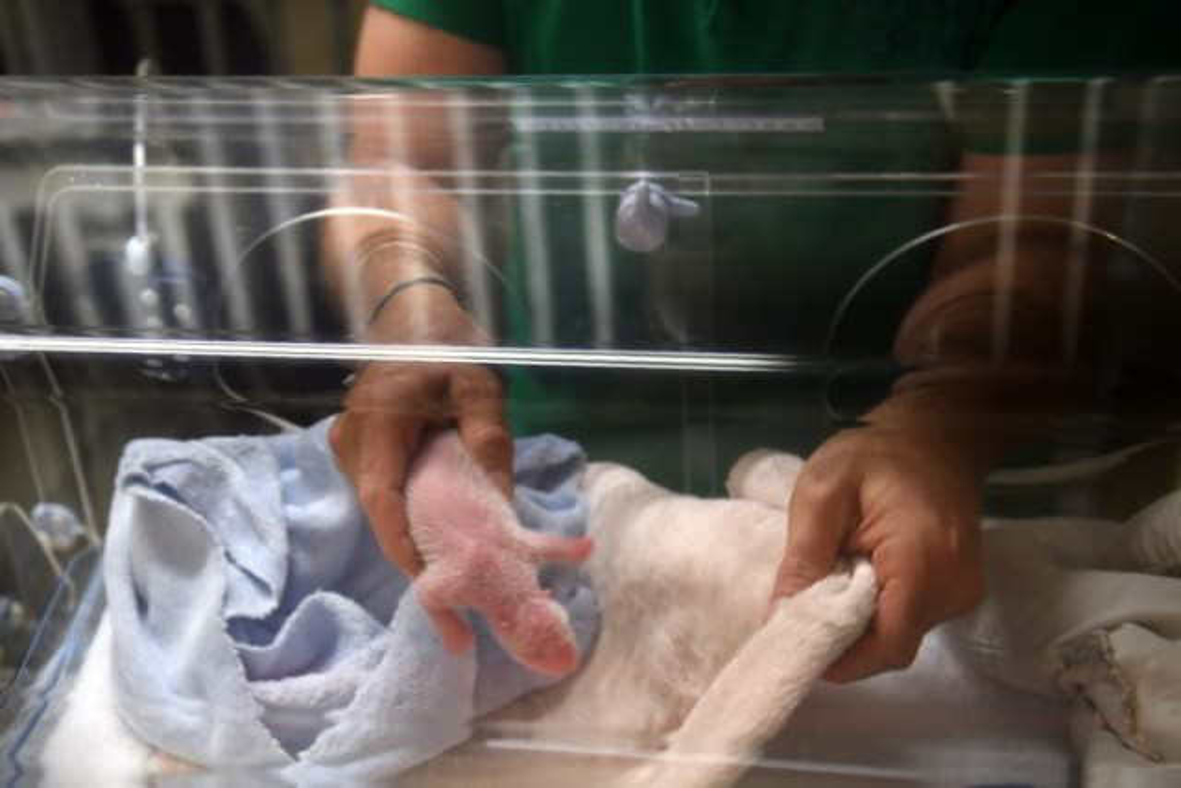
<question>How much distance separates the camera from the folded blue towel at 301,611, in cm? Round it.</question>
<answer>Approx. 131 centimeters.</answer>
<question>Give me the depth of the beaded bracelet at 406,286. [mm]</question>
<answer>Approx. 1420 millimeters.</answer>
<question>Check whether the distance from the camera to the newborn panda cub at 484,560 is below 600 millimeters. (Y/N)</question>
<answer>N.</answer>
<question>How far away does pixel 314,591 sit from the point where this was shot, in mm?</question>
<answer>Approx. 1322 millimeters.</answer>
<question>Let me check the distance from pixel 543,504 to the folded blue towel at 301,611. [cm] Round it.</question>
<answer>Approx. 18 centimeters.</answer>
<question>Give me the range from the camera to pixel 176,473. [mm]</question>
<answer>Approx. 1384 millimeters.</answer>
